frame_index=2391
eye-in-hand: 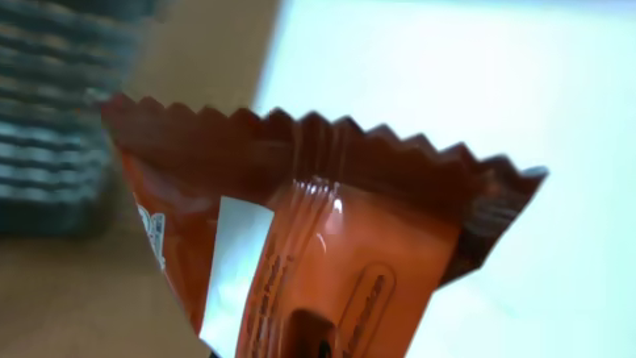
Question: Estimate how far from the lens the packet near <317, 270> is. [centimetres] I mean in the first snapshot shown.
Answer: 6.8 cm

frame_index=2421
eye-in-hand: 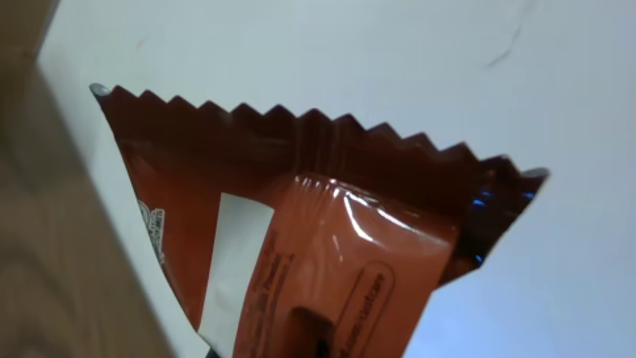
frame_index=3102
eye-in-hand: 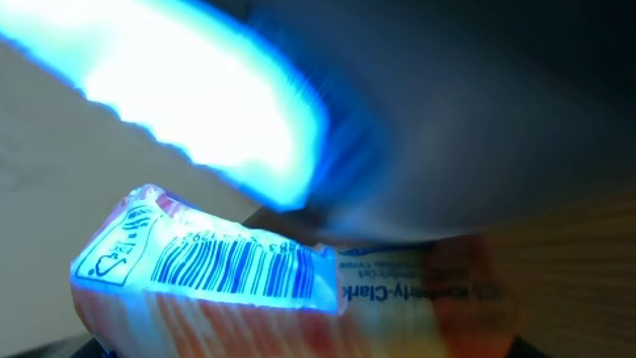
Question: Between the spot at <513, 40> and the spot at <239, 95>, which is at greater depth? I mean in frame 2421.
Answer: the spot at <239, 95>

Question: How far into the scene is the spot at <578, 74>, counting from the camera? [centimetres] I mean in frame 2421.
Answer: 19.8 cm

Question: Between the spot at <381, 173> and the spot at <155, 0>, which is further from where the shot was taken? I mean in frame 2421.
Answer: the spot at <155, 0>

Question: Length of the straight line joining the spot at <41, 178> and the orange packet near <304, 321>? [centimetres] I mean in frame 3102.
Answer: 18.9 cm

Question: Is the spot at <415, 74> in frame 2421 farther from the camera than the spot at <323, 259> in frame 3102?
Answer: yes

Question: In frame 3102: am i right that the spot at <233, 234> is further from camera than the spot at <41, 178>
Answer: no

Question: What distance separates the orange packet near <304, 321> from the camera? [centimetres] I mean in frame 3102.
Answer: 6.5 cm

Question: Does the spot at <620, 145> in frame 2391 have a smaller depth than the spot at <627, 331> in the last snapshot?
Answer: no

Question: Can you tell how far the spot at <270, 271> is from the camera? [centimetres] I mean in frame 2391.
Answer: 7.1 cm

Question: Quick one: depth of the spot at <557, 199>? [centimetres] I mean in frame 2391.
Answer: 30.2 cm

